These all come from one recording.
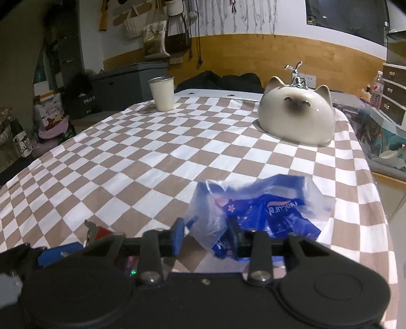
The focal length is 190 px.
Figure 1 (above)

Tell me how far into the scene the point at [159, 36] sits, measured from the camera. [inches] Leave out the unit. 47.3
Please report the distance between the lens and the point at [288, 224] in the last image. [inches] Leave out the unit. 4.9
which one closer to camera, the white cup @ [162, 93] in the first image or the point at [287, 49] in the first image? white cup @ [162, 93] in the first image
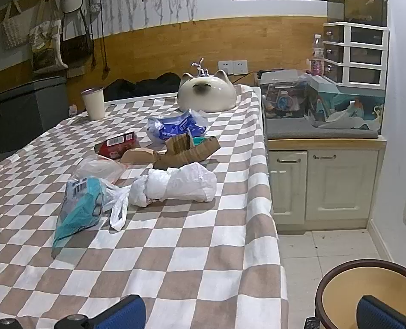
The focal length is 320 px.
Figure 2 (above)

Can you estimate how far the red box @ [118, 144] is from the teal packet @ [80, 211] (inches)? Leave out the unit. 10.4
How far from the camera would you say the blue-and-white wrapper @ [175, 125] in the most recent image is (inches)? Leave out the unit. 28.3
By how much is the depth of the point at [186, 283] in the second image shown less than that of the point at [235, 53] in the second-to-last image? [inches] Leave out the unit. 34.3
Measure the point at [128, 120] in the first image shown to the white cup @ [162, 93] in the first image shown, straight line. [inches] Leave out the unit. 5.2
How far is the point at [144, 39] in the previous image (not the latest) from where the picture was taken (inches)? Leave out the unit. 50.4
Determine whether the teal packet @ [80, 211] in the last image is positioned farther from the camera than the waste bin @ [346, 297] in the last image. no
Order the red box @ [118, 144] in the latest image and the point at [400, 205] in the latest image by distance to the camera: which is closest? red box @ [118, 144] in the latest image
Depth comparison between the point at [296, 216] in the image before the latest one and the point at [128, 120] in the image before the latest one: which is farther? point at [128, 120] in the image before the latest one
